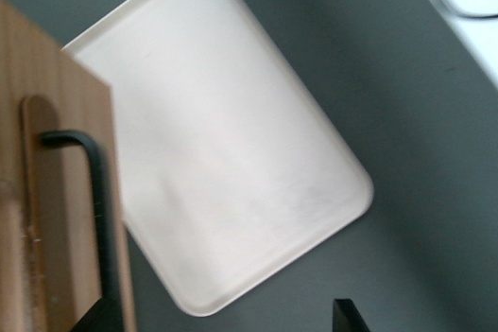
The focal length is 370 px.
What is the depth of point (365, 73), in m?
0.448
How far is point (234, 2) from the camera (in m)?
0.464
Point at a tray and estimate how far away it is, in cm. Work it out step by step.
Location: (238, 175)
Edges: (112, 12), (289, 263)
Size in the image = √((289 − 112)² + (263 − 12)²) = 307 px
Real size ≈ 39.5 cm
Distance = focal length × real size ÷ size in the image = 370 × 39.5 ÷ 307 = 47.6 cm
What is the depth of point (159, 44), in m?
0.467
